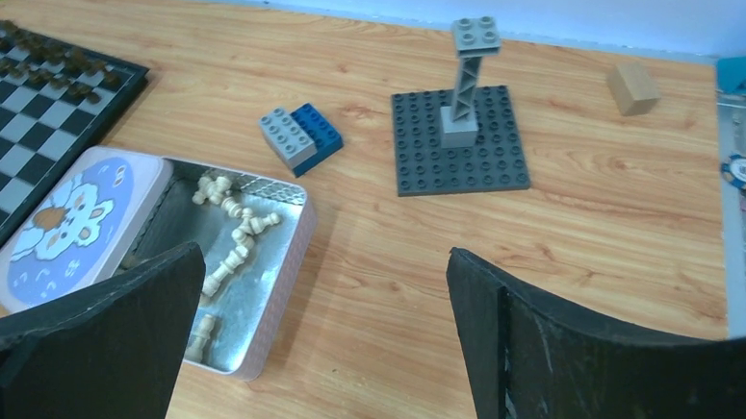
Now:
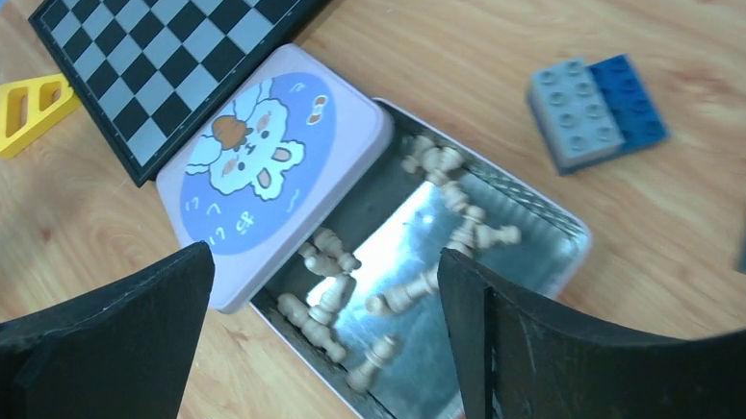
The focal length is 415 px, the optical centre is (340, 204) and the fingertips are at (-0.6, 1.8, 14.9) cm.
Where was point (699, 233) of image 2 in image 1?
[376, 183]
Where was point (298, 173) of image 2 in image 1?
[111, 217]
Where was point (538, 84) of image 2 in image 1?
[261, 125]
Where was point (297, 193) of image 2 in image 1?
[111, 228]
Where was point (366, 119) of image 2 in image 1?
[153, 166]
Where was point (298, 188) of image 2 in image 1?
[112, 225]
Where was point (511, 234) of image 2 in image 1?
[273, 217]
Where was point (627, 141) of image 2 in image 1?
[320, 144]
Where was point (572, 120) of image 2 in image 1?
[284, 138]
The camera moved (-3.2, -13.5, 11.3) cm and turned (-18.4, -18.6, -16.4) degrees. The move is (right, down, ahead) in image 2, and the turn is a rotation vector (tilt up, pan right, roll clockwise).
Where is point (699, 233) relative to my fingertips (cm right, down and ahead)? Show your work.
In image 1: (376, 183)
Lens distortion: small
With the camera's turn undone = (376, 183) rotated by (18.4, 18.6, 16.4) degrees = (555, 69)
Disparity in y = 69 − 233 = -164 px
Pixels from centre = 69 − 204 = -135 px
Depth = (focal length × move down − pixels from centre × move ahead) ÷ disparity = (415 × (-13.5) − (-135) × 11.3) ÷ (-164) = (-5602.5 − (-1525.5)) ÷ (-164) = -4077 ÷ (-164) = 24.9 cm
Right of the camera ≈ 21.9 cm
Down from the camera ≈ 1.8 cm
From the fingertips = (right, down, depth) − fingertips = (21.9, 1.8, 24.9) − (-0.6, 1.8, 14.9) = (22.5, 0.0, 10.0) cm
Between the fingers? no
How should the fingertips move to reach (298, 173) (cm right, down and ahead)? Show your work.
In image 1: (111, 217)
Lens distortion: small
With the camera's turn undone = (111, 217) rotated by (18.4, 18.6, 16.4) degrees = (279, 43)
Disparity in y = 43 − 173 = -130 px
Pixels from centre = 43 − 204 = -161 px
Depth = (focal length × move down − pixels from centre × move ahead) ÷ disparity = (415 × (-13.5) − (-161) × 11.3) ÷ (-130) = (-5602.5 − (-1819.3)) ÷ (-130) = -3783.2 ÷ (-130) = 29.1 cm
Right of the camera = (x − centre x) × depth ÷ focal length = (298 − 340) × 29.1 ÷ 415 = -2.9 cm
Down from the camera = (y − centre y) × depth ÷ focal length = (173 − 204) × 29.1 ÷ 415 = -2.2 cm
From the fingertips = (right, down, depth) − fingertips = (-2.9, -2.2, 29.1) − (-0.6, 1.8, 14.9) = (-2.3, -4.0, 14.2) cm
Between the fingers? no
